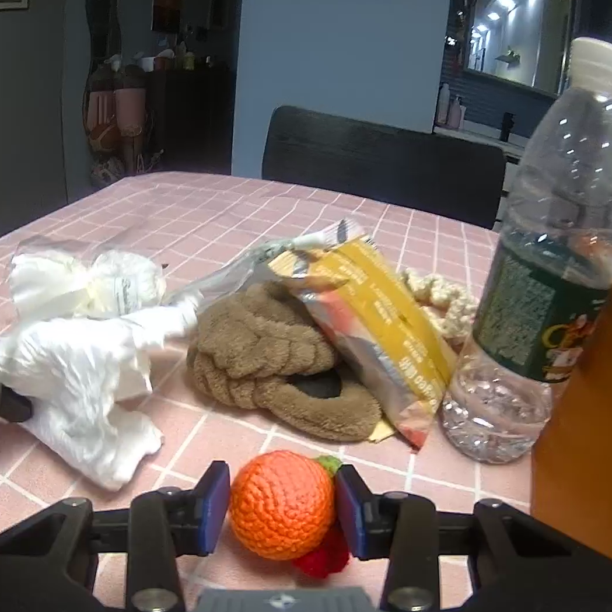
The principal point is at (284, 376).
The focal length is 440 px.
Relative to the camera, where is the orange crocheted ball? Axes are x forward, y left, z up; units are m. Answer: (0.128, 0.000, -0.037)
